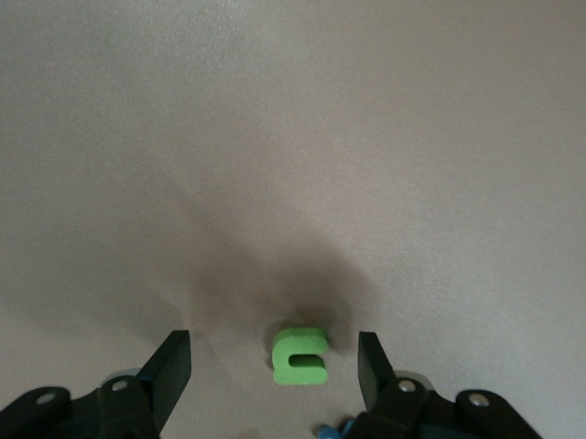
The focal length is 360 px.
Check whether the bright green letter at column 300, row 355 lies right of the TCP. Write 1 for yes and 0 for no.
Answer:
1
